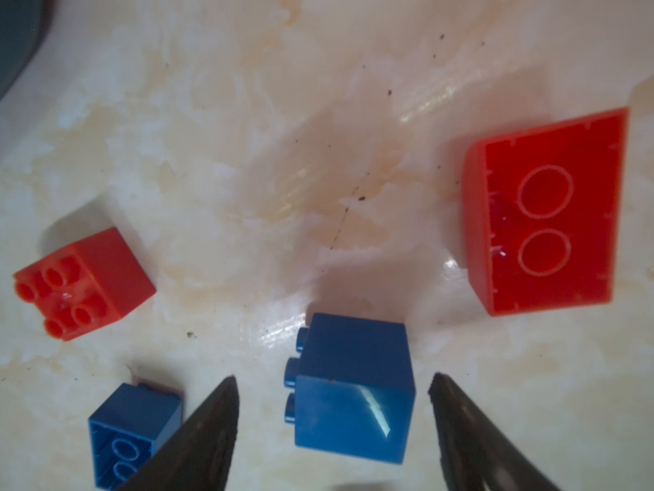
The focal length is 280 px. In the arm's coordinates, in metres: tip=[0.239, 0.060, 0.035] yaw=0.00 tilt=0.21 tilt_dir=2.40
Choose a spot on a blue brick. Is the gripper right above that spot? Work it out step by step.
Blue brick: pixel (348, 408)
Where the gripper would land: (332, 391)
Gap right in the picture ~ 0.007 m
Gap up in the picture ~ -0.003 m
Picture right, in the arm's axes = (cos(yaw), sin(yaw)) = (cos(0.00), sin(0.00)) = (1.000, 0.000)
Picture up, in the arm's axes = (-sin(yaw), cos(yaw)) = (0.000, 1.000)
Move = gap right * picture right + gap up * picture up = 0.007 * (1.000, 0.000) + (-0.003) * (0.000, 1.000) = (0.007, -0.003) m
New position = tip + move = (0.239, 0.060) + (0.007, -0.003) = (0.246, 0.057) m
Length of the move = sqrt(0.007**2 + (-0.003)**2) = 0.008 m
Lined up (within 0.02 m)? 0.008 < 0.02, so yes
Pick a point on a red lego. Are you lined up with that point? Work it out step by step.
Red lego: pixel (542, 178)
Where the gripper would land: (332, 391)
Gap right in the picture ~ 0.056 m
Gap up in the picture ~ 0.068 m
Picture right, in the arm's axes = (cos(yaw), sin(yaw)) = (cos(0.00), sin(0.00)) = (1.000, 0.000)
Picture up, in the arm's axes = (-sin(yaw), cos(yaw)) = (0.000, 1.000)
Move = gap right * picture right + gap up * picture up = 0.056 * (1.000, 0.000) + 0.068 * (0.000, 1.000) = (0.056, 0.068) m
New position = tip + move = (0.239, 0.060) + (0.056, 0.068) = (0.295, 0.128) m
Length of the move = sqrt(0.056**2 + 0.068**2) = 0.088 m
Lined up (within 0.02 m)? 0.088 >= 0.02, so no
